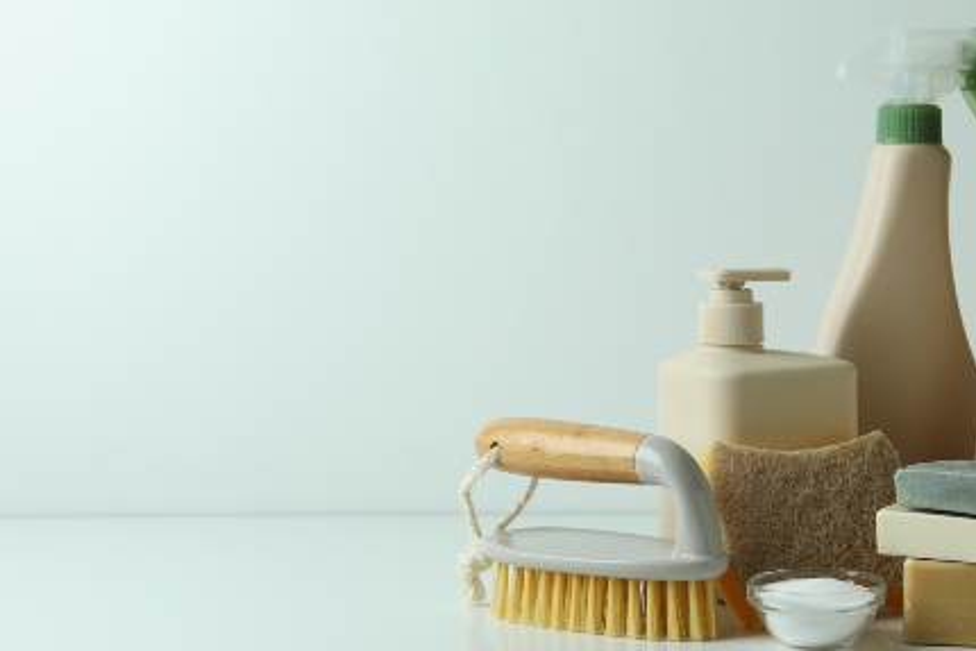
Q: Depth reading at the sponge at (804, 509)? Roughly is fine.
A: 4 ft.
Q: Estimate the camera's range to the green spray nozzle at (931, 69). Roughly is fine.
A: 5 ft.
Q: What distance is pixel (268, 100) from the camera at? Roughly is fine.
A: 5 ft.
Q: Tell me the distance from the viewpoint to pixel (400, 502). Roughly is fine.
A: 5 ft.
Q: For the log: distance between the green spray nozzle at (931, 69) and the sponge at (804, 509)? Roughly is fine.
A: 1 ft.
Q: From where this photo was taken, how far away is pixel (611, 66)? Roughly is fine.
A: 5 ft.
